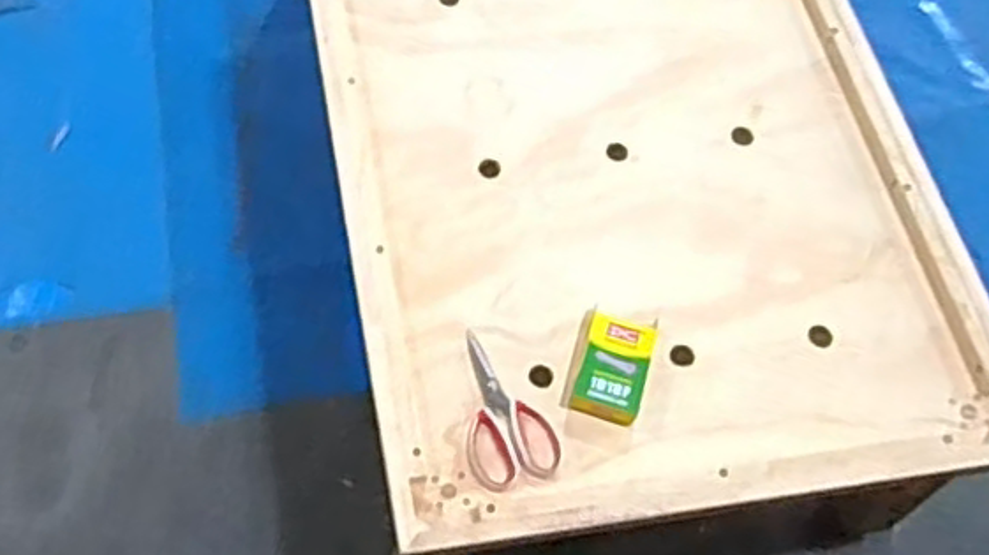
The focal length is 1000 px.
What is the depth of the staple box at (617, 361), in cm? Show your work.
Edges: (622, 318), (598, 419)
Actual size ≈ 12.0 cm
Size in the image = sqrt((622 - 598)^2 + (419 - 318)^2) = 104 px
Distance from the camera = focal length * actual size / size in the image = 1000 * 12.0 / 104 = 115.4 cm
